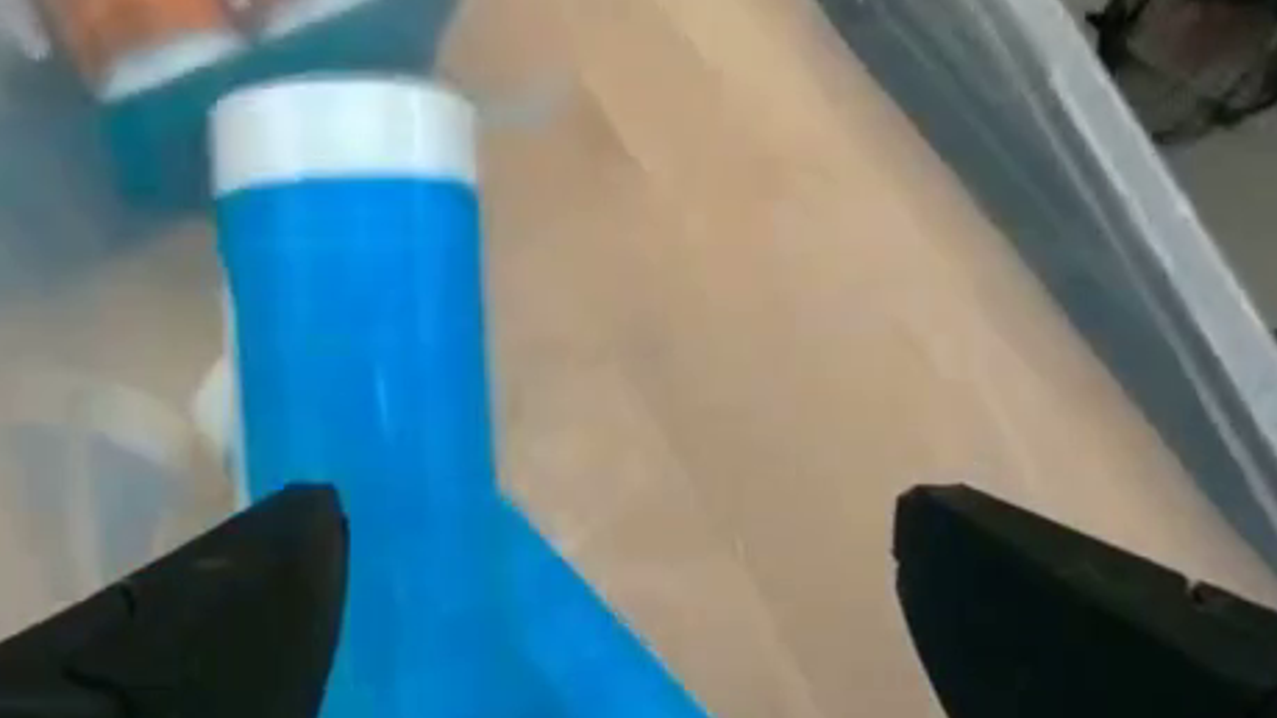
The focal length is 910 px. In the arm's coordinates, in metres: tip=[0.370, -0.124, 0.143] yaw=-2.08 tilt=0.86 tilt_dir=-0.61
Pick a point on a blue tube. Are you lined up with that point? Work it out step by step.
Blue tube: pixel (354, 374)
Spot straight below the gripper: (506, 678)
Offset right in the image: about -0.035 m
Offset up in the image: about 0.028 m
Image right, in the arm's axes = (cos(yaw), sin(yaw)) = (cos(-2.08), sin(-2.08)) = (-0.487, -0.873)
Image up, in the arm's axes = (-sin(yaw), cos(yaw)) = (0.873, -0.487)
Move = offset right * image right + offset up * image up = -0.035 * (-0.487, -0.873) + 0.028 * (0.873, -0.487) = (0.041, 0.017) m
Target = tip + move = (0.370, -0.124) + (0.041, 0.017) = (0.411, -0.107) m
Distance to move = sqrt(0.041^2 + 0.017^2) = 0.044 m
Lined up (within 0.02 m)? 0.044 >= 0.02, so no
